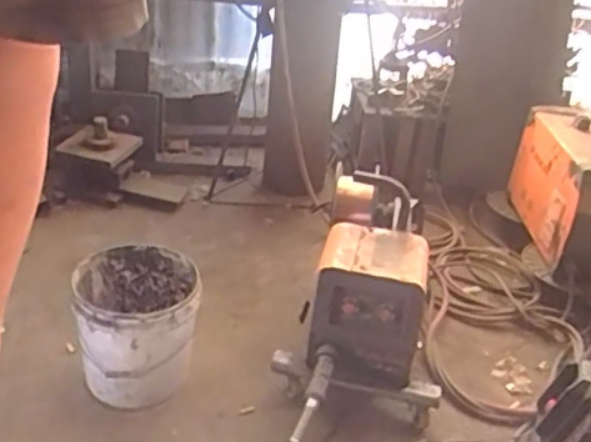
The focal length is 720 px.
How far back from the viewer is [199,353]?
1686 millimetres

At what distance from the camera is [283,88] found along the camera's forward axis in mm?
2106

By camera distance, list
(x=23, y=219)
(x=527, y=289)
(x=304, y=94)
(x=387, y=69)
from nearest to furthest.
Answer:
(x=23, y=219) → (x=527, y=289) → (x=304, y=94) → (x=387, y=69)

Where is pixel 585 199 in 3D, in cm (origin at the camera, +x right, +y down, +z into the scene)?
(73.0, -5.5, 181.7)

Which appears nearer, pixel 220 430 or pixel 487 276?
pixel 220 430

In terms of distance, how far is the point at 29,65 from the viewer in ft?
1.372

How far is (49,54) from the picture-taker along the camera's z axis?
1.386ft

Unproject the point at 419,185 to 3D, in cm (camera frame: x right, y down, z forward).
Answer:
(40.1, -11.6, 234.2)

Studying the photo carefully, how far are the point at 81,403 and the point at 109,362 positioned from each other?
0.159 meters

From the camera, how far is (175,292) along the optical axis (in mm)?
1620

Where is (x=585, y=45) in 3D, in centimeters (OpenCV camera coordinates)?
(109.9, -66.5, 270.9)

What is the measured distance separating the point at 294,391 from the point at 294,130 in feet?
2.778

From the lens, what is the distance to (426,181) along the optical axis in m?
2.326

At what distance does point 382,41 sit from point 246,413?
1.458m

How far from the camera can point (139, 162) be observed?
2.332 m

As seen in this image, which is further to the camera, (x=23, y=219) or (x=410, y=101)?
(x=410, y=101)

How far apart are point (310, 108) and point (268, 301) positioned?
2.098 ft

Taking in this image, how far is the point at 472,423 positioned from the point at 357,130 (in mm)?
1122

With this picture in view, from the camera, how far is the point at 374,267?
4.832 ft

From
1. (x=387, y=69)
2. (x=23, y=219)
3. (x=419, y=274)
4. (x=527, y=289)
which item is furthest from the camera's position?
(x=387, y=69)

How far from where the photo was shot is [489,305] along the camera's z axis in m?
1.884

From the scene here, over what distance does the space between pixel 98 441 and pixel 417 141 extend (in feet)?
4.572

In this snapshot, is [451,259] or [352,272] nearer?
[352,272]
